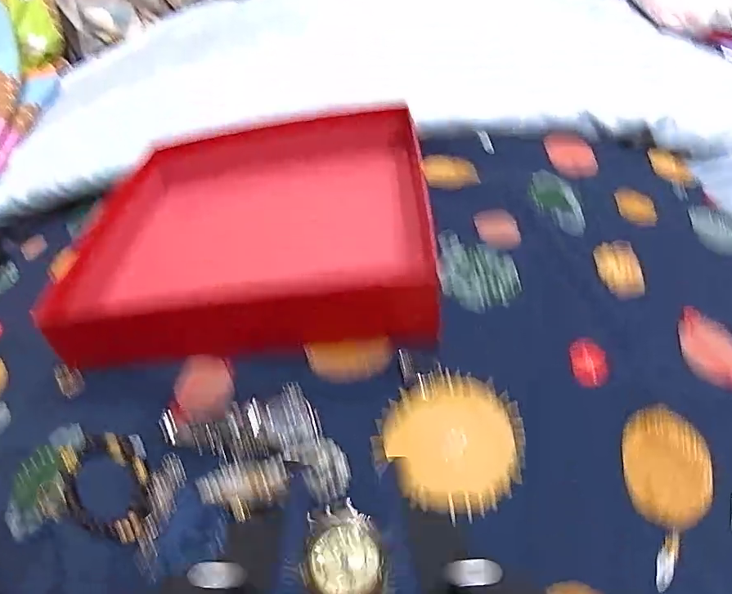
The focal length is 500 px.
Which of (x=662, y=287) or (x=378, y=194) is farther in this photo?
(x=378, y=194)

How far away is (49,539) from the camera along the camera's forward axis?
20.7 cm

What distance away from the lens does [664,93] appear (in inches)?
18.42

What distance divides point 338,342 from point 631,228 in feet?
0.768

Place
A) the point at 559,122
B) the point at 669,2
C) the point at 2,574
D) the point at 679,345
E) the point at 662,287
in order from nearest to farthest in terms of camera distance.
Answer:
the point at 2,574
the point at 679,345
the point at 662,287
the point at 559,122
the point at 669,2

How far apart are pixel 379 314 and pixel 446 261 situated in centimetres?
8.6

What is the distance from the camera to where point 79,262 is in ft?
1.042

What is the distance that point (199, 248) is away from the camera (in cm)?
37.7

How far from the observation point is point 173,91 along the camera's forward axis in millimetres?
602

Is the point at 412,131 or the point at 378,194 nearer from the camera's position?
the point at 412,131

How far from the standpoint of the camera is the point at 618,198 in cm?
36.9

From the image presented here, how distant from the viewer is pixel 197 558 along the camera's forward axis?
7.80 inches

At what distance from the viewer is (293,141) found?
442 mm

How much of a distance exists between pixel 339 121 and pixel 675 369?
0.333 meters

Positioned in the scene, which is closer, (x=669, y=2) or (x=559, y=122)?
(x=559, y=122)

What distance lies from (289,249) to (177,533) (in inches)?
8.31

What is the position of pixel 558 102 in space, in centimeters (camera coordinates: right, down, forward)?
(18.3, -18.9, 43.6)

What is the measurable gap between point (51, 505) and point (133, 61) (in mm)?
860

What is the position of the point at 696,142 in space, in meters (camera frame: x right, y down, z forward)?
(0.331, -0.165, 0.416)

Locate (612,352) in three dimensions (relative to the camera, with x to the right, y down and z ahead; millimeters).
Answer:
(136, 28, 256)

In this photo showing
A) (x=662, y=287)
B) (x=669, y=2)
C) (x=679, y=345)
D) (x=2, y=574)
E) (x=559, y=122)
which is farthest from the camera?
(x=669, y=2)

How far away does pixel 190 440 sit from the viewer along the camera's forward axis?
24.7 cm

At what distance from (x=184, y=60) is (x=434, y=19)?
0.411m
